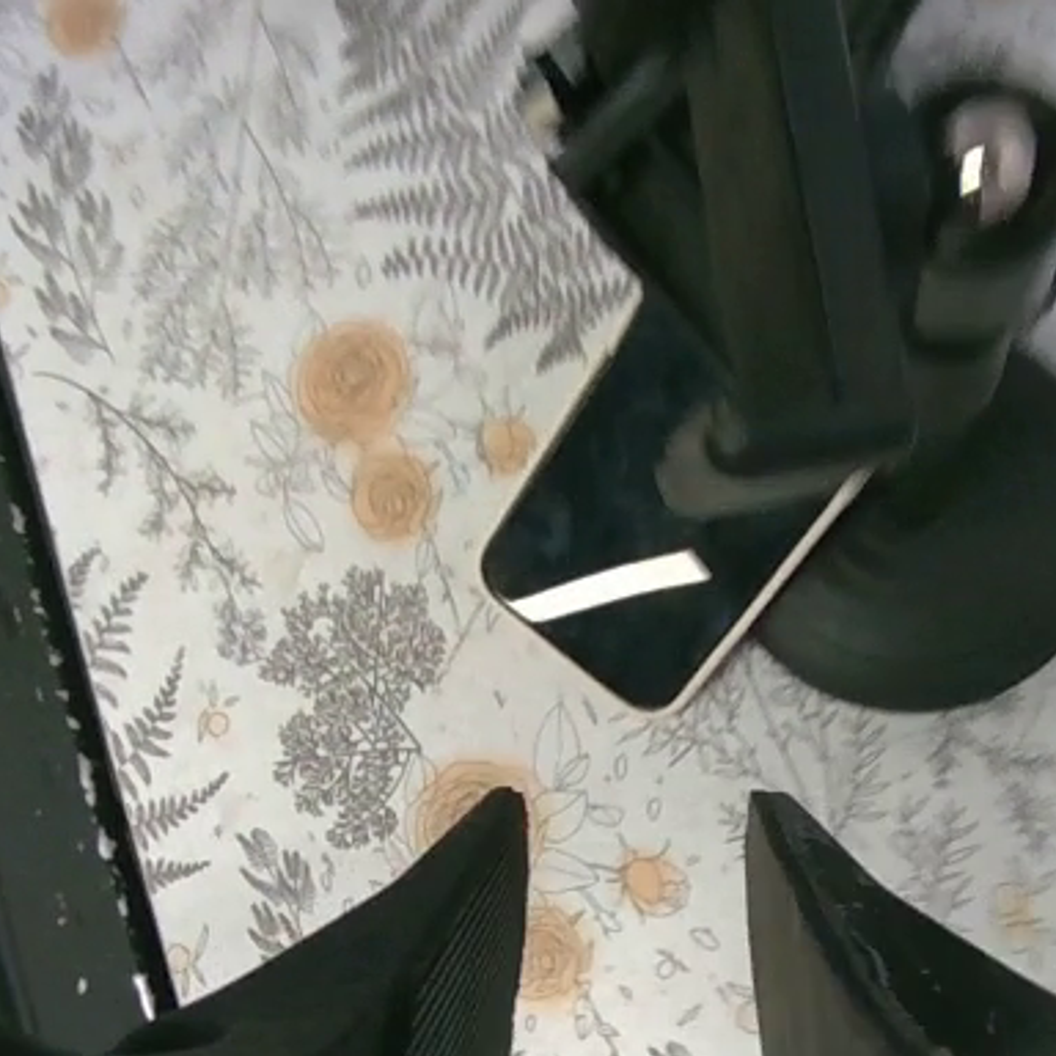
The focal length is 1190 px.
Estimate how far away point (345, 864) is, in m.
0.361
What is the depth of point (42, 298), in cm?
40.4
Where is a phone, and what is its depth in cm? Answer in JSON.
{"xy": [636, 584], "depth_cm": 33.7}
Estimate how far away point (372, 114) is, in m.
0.390
